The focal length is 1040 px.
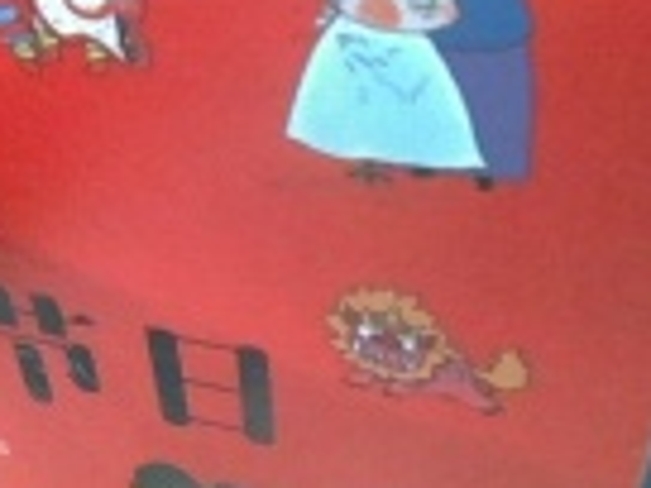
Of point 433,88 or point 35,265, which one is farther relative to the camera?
point 35,265

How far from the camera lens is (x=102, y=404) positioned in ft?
0.352

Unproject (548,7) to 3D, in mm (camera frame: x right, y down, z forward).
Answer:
(14, -15, 68)

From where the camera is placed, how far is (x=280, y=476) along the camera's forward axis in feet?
0.346

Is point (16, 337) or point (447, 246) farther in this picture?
point (16, 337)

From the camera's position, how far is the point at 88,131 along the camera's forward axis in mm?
83

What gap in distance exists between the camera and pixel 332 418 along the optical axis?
0.097 metres

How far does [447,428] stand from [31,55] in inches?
1.90

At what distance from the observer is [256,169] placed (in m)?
0.082

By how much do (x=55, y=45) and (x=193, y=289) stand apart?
0.082 feet

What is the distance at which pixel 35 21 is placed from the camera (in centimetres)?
7.7

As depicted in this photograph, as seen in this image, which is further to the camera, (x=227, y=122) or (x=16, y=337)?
(x=16, y=337)

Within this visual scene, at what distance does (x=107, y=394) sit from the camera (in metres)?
0.105

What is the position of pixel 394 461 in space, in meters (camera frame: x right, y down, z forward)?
(0.006, 0.020, 0.099)

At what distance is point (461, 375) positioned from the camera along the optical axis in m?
0.090

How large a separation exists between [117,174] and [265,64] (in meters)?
0.018

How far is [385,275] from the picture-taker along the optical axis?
0.280 ft

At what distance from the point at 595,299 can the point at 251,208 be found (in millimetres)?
27

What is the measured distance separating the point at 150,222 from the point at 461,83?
30mm

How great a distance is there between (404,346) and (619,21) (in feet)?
0.112

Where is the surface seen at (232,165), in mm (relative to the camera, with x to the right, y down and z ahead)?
(-7, -6, 82)
